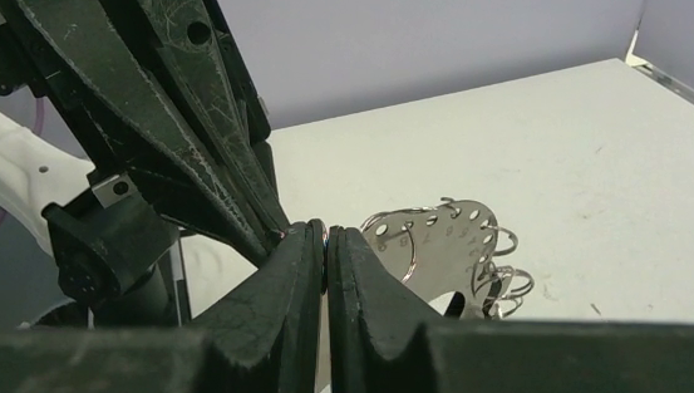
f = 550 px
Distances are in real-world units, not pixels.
(1) Measure how far pixel column 53, row 319 and pixel column 70, row 230 are from each other.
Solution: 0.170m
(2) Looking at this photo, what's the depth of pixel column 349, row 246?
Solution: 0.123m
(3) Pixel column 533, row 197 vs pixel column 180, row 162: is the first one farther from the camera? Yes or no?
Solution: yes
